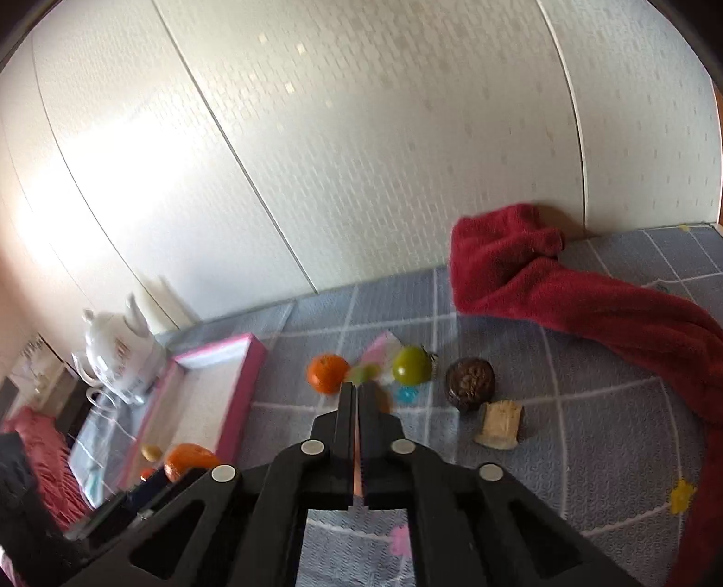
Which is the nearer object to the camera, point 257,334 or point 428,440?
point 428,440

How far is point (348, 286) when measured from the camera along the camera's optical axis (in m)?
0.390

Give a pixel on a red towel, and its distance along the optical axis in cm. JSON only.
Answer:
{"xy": [546, 278], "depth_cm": 20.9}

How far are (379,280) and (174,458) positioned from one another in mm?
306

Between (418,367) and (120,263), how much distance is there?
0.631 metres

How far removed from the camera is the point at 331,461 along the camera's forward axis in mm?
70

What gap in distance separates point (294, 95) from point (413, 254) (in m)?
0.241

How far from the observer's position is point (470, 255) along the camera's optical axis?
0.804 ft

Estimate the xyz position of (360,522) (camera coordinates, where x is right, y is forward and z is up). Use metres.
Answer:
(0.001, 0.153, -0.161)

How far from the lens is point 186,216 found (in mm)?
366

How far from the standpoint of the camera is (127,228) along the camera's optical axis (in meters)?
0.394

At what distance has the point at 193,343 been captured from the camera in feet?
1.506

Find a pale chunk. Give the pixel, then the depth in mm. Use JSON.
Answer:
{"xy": [499, 426], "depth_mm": 149}

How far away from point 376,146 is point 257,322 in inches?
11.85

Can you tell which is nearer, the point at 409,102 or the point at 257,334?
the point at 409,102

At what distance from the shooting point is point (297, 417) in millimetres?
251

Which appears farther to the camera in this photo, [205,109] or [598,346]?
[205,109]

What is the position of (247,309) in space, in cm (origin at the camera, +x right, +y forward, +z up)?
(-19.8, 46.7, -2.6)

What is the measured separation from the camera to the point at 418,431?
0.196 meters
